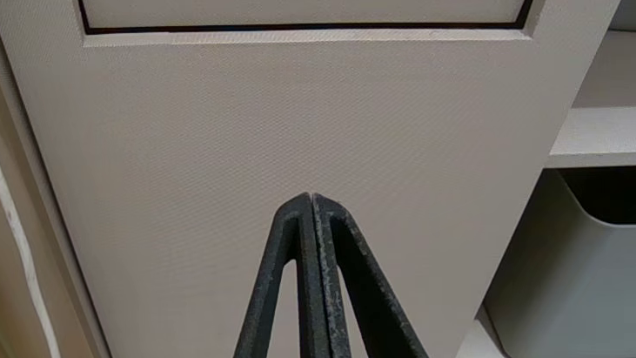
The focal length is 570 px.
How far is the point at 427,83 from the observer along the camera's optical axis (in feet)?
1.376

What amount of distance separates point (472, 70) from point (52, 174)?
1.048 ft

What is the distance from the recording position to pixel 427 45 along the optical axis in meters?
0.400

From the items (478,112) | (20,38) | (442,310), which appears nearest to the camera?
(20,38)

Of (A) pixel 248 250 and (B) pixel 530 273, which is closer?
(A) pixel 248 250

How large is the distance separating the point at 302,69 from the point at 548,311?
0.496 meters

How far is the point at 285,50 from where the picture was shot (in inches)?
15.12

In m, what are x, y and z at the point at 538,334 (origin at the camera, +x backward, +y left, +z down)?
(-0.752, -0.287, 0.205)

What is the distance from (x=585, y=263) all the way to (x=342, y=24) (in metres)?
0.418

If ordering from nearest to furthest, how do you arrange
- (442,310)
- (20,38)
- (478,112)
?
1. (20,38)
2. (478,112)
3. (442,310)

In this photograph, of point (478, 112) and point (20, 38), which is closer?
point (20, 38)

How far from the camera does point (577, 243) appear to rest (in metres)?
0.635

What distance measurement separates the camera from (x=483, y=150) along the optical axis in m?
0.469

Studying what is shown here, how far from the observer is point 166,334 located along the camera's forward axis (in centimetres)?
58.1

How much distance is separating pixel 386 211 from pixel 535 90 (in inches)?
5.86

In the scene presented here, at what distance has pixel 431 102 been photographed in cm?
43.2

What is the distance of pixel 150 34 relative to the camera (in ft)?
1.208

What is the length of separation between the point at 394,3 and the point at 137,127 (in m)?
0.196

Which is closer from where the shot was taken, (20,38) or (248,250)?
(20,38)

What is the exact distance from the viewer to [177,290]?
0.533m

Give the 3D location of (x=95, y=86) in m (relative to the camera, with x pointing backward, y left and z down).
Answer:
(-0.377, 0.151, -0.062)

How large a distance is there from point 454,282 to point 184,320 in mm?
278

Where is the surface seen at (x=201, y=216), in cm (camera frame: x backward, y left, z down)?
(-47.2, 9.9, 3.2)
